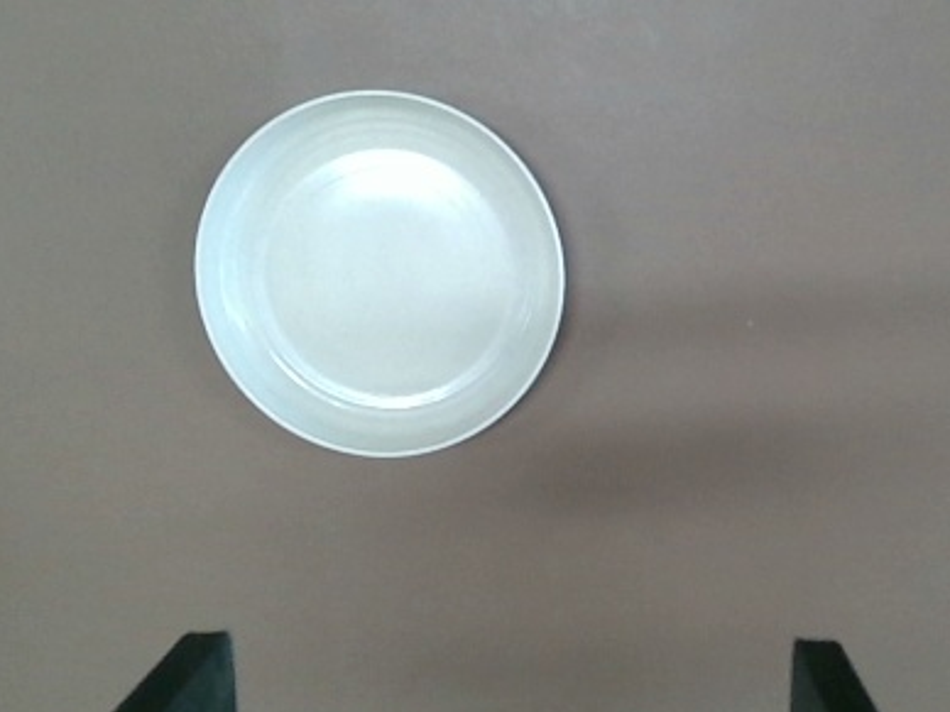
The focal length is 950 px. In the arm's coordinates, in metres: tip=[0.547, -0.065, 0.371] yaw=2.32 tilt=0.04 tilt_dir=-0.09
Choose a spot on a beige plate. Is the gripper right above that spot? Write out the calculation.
Beige plate: pixel (378, 270)
Where the gripper would land: (580, 324)
Gap right in the image ≈ -0.112 m
Gap up in the image ≈ 0.031 m
Image right, in the arm's axes = (cos(yaw), sin(yaw)) = (cos(2.32), sin(2.32)) = (-0.681, 0.732)
Image up, in the arm's axes = (-sin(yaw), cos(yaw)) = (-0.732, -0.681)
Move = gap right · image right + gap up · image up = -0.112 · (-0.681, 0.732) + 0.031 · (-0.732, -0.681) = (0.054, -0.103) m
Goal = tip + move = (0.547, -0.065) + (0.054, -0.103) = (0.601, -0.168) m
Distance to move = √(0.054² + (-0.103)²) = 0.116 m
Lined up (within 0.02 m)? 0.116 ≥ 0.02, so no
